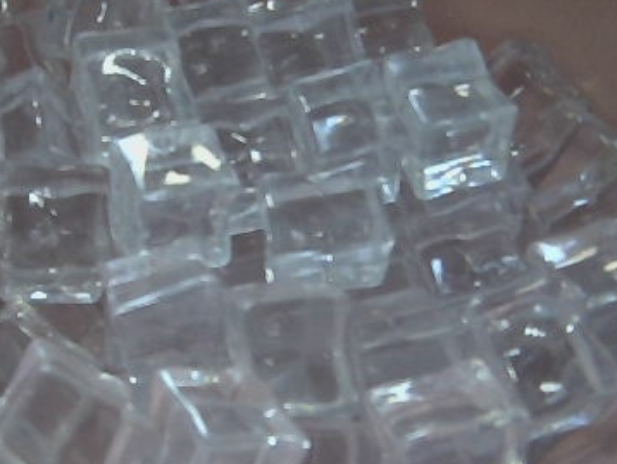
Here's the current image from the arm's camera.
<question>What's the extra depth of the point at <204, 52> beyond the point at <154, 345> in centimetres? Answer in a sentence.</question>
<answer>The distance from the camera to the point at <204, 52> exceeds that to the point at <154, 345> by 3.5 cm.</answer>
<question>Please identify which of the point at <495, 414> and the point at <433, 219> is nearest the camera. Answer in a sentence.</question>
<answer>Looking at the point at <495, 414> and the point at <433, 219>, the camera sits closer to the point at <495, 414>.</answer>
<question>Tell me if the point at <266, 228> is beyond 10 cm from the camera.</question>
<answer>yes</answer>
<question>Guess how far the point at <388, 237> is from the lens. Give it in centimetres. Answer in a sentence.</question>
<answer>The z-distance from the camera to the point at <388, 237> is 16.5 cm.</answer>
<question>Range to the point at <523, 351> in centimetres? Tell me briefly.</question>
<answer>The point at <523, 351> is at a depth of 15.5 cm.</answer>
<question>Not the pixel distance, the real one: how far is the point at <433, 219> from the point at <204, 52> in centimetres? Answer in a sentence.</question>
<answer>Taking depth into account, the point at <433, 219> and the point at <204, 52> are 6.2 cm apart.</answer>
